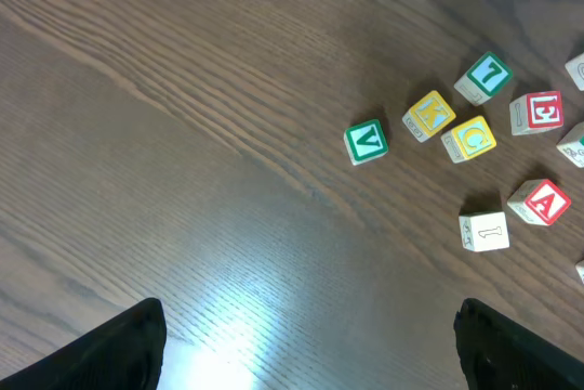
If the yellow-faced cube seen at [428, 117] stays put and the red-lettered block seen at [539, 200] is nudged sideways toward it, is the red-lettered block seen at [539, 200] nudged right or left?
left
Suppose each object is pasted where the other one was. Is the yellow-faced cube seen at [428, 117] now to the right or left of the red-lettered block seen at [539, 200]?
right
